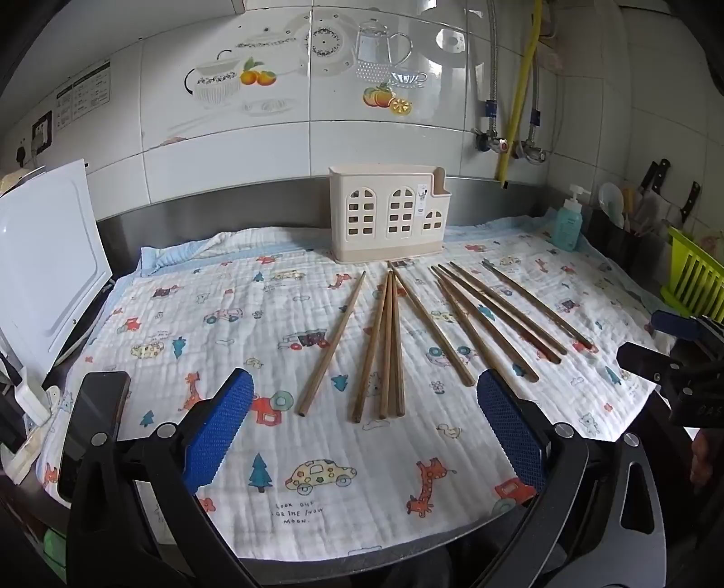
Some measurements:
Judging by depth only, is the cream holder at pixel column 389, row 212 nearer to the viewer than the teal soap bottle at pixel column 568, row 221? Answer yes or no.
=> yes
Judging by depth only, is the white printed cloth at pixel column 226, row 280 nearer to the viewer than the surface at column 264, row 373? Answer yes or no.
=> no
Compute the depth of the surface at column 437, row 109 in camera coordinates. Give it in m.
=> Roughly 0.473 m from the viewpoint.
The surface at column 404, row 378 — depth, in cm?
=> About 25.1 cm from the camera.
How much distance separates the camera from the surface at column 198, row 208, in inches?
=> I'd estimate 16.8 in.
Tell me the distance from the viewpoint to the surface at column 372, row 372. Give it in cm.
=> The surface at column 372, row 372 sits about 25.7 cm away.
